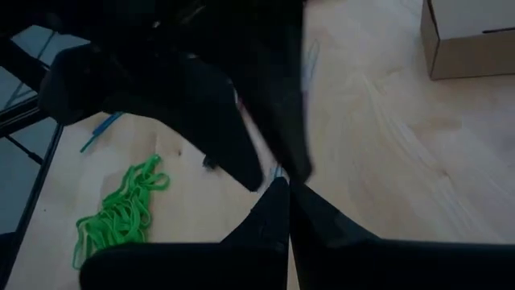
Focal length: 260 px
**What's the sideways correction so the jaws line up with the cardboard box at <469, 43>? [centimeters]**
Looks like 19.4 cm right.

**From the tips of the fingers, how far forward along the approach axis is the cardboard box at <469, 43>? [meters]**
0.177 m along the approach axis.

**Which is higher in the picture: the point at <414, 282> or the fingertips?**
The fingertips are higher in the picture.

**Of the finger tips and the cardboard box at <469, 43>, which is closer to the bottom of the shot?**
The finger tips are nearer the bottom of the shot than the cardboard box at <469, 43>.

